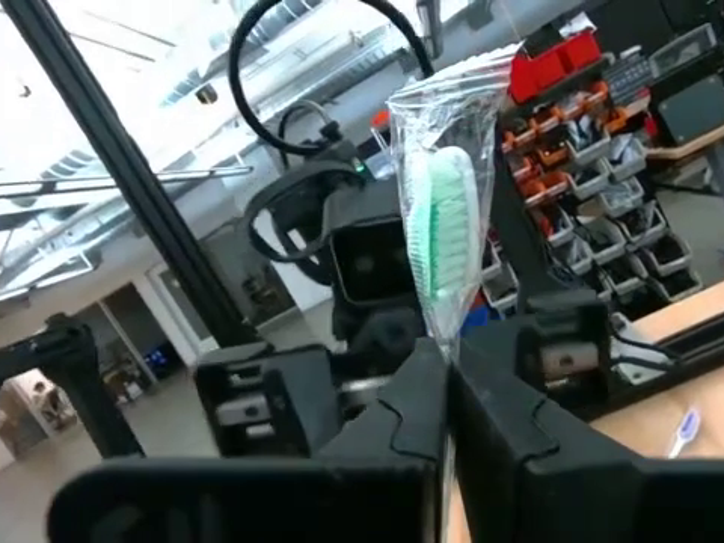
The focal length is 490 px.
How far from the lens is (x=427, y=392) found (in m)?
0.075

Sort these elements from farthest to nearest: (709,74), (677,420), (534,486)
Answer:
(709,74)
(677,420)
(534,486)

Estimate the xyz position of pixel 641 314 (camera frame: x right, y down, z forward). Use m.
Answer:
(1.235, 0.190, 2.063)

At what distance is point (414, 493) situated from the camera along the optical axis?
0.034 m

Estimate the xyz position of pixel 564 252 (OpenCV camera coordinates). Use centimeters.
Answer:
(90.4, -8.4, 211.0)

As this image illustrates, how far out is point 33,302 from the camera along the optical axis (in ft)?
16.131

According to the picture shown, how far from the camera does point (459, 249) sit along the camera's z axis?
0.321ft

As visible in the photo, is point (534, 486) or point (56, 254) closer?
point (534, 486)

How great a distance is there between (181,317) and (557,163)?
3.968 m

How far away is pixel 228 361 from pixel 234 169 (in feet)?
16.530

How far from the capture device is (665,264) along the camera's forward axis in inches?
78.58

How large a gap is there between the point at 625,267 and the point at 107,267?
4.579m

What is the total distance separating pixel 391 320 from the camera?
0.233 meters

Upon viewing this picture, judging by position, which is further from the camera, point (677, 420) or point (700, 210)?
point (700, 210)

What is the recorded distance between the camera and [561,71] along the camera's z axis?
1.982 meters

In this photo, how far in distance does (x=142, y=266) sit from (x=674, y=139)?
4.543 metres

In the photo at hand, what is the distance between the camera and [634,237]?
6.607 feet

